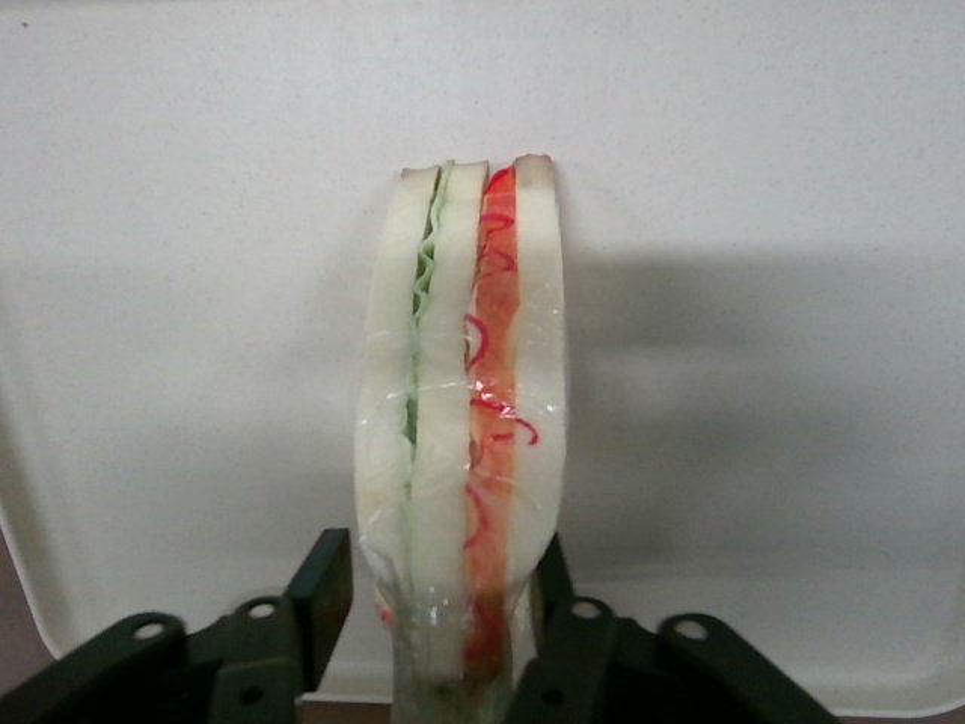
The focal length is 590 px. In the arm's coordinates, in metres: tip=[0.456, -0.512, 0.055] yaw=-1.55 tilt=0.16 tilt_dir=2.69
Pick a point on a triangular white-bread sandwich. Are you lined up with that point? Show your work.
Triangular white-bread sandwich: at (460, 430)
Going straight down, the gripper lands at: (443, 557)
Offset right in the image ≈ 0.008 m
Offset up in the image ≈ 0.045 m
Image right, in the arm's axes = (cos(yaw), sin(yaw)) = (cos(-1.55), sin(-1.55)) = (0.021, -1.000)
Image up, in the arm's axes = (-sin(yaw), cos(yaw)) = (1.000, 0.021)
Move = offset right * image right + offset up * image up = 0.008 * (0.021, -1.000) + 0.045 * (1.000, 0.021) = (0.045, -0.007) m
New position = tip + move = (0.456, -0.512) + (0.045, -0.007) = (0.501, -0.519) m
Length of the move = sqrt(0.045^2 + (-0.007)^2) = 0.046 m
Lined up (within 0.02 m)? 0.046 >= 0.02, so no
